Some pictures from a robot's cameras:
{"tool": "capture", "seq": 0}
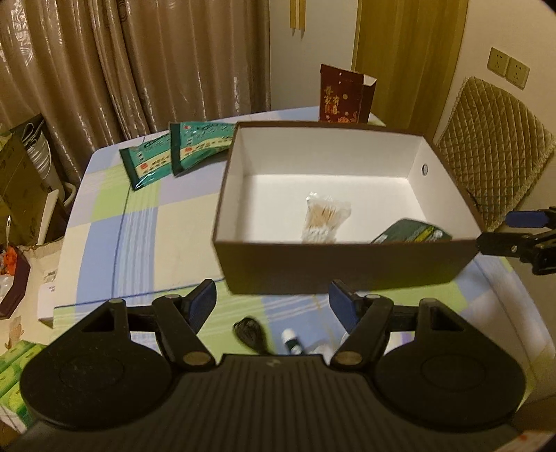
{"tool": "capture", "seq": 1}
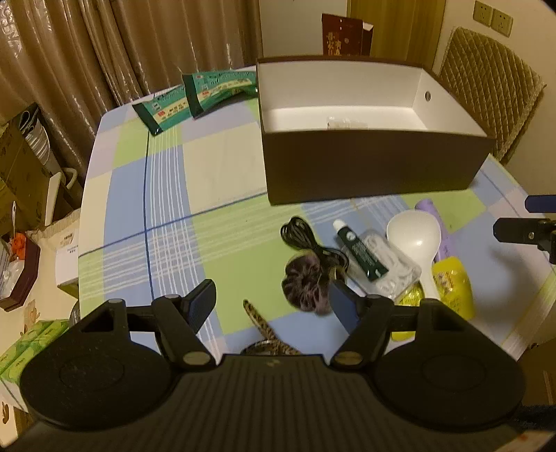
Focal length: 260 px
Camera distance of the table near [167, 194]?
14.7 inches from the camera.
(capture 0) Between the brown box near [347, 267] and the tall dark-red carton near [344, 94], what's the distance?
About 15.9 inches.
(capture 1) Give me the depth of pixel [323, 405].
That's 1.7 inches.
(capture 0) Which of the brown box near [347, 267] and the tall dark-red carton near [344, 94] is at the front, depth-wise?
Looks like the brown box.
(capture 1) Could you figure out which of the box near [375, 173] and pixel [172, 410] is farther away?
I'd go with the box near [375, 173].
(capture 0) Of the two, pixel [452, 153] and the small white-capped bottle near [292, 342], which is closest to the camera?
The small white-capped bottle near [292, 342] is closer to the camera.
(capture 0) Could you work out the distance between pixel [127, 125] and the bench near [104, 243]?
45.5 inches or so.
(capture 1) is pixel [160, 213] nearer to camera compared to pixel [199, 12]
Yes.
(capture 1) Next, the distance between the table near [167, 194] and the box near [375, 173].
Best guess: 11.9 inches.
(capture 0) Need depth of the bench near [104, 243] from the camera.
The camera is 14.9 inches from the bench near [104, 243].
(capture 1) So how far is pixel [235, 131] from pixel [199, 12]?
I'd say 44.5 inches.
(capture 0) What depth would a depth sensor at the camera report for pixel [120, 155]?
Estimated at 19.9 inches.
